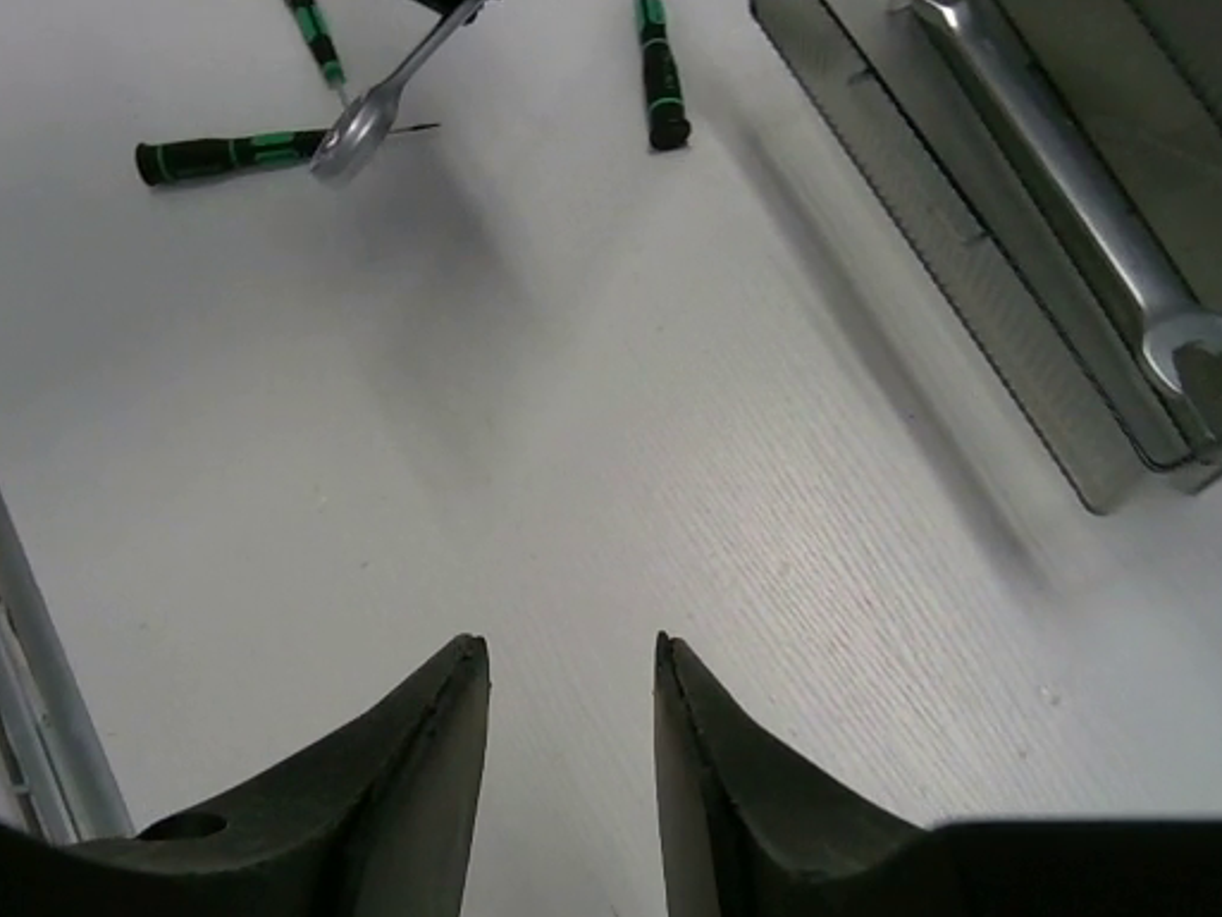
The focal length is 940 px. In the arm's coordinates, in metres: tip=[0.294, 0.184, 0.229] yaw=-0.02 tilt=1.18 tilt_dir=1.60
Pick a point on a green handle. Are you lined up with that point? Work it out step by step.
Green handle: pixel (208, 158)
Where the gripper would land, going straight down: (667, 760)
Error right in the picture: about -0.213 m
Error up in the picture: about 0.279 m
Picture right, in the arm's axes = (cos(yaw), sin(yaw)) = (cos(-0.02), sin(-0.02)) = (1.000, -0.020)
Picture up, in the arm's axes = (-sin(yaw), cos(yaw)) = (0.020, 1.000)
Move = error right * picture right + error up * picture up = -0.213 * (1.000, -0.020) + 0.279 * (0.020, 1.000) = (-0.207, 0.283) m
Target = tip + move = (0.294, 0.184) + (-0.207, 0.283) = (0.087, 0.467) m
Distance to move = sqrt((-0.207)^2 + 0.283^2) = 0.351 m
Lined up (within 0.02 m)? 0.351 >= 0.02, so no
